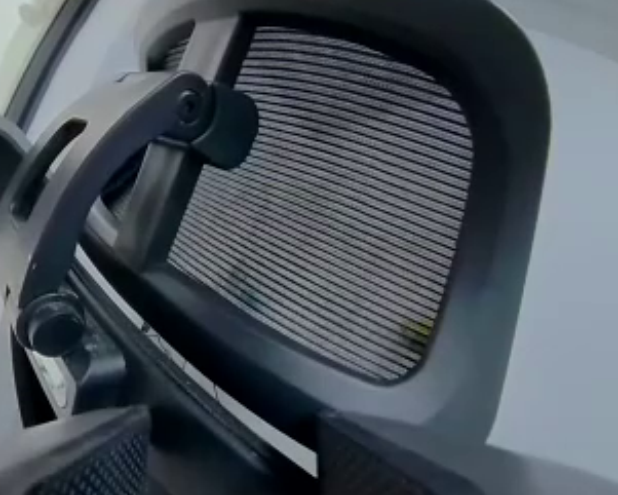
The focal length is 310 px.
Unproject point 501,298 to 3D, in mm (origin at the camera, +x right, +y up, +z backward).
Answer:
(74, -19, -114)

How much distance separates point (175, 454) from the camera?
3.54 inches

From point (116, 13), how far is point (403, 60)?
0.793m

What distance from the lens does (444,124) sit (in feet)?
0.430

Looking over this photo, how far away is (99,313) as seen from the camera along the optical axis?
10.0 centimetres

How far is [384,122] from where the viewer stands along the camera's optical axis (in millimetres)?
128

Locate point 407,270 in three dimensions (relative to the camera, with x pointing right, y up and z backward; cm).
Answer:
(3.8, -0.8, -12.0)

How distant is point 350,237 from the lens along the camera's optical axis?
0.122m

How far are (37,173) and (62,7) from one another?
3.215 feet

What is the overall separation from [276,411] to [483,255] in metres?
0.094

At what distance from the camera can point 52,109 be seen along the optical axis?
56.3 centimetres

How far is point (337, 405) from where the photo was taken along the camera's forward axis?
10.1 cm

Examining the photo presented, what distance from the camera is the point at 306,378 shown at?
4.02 inches

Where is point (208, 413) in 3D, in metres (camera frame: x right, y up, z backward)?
(-0.032, -0.056, -0.091)

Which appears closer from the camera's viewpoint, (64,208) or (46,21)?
(64,208)

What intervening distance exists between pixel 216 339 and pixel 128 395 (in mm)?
40

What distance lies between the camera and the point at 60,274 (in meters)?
0.084

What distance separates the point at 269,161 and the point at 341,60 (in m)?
0.057

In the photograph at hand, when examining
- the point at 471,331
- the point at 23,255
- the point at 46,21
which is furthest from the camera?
the point at 46,21

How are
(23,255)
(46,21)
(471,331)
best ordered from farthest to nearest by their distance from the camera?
(46,21), (471,331), (23,255)

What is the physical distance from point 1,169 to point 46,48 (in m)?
0.800

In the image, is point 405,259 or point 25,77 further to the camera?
point 25,77

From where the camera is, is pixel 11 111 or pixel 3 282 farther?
pixel 11 111
